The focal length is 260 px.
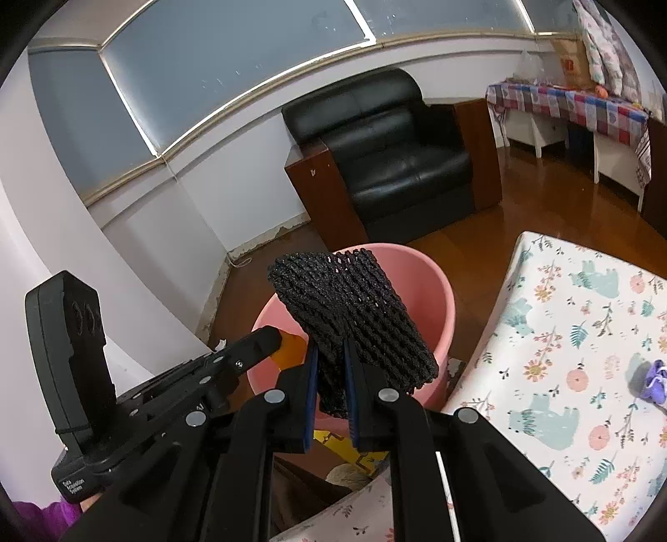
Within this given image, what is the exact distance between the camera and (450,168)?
880 millimetres

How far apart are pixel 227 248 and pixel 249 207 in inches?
15.26

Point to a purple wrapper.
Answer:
(655, 382)

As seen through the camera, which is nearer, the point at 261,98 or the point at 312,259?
the point at 312,259

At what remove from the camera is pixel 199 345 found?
37.06 inches

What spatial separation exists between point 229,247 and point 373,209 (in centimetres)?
128.2

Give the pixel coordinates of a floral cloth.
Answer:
[563, 375]

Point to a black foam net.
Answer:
[350, 309]

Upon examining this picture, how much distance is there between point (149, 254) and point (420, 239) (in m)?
1.340

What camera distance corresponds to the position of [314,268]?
13.6 cm

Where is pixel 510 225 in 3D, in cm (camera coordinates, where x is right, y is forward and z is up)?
(79.2, 92.0, 25.6)

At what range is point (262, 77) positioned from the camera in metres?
1.125

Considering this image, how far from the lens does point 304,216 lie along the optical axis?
1.752 m

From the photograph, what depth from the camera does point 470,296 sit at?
78.7 centimetres

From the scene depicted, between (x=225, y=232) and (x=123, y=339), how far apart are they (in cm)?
128.8

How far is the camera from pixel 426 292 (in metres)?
0.263

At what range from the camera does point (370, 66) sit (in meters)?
1.116

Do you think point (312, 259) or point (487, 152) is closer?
point (312, 259)

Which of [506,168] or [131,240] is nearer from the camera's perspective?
[131,240]

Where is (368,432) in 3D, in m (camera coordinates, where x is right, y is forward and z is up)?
(0.010, 0.063, -0.042)
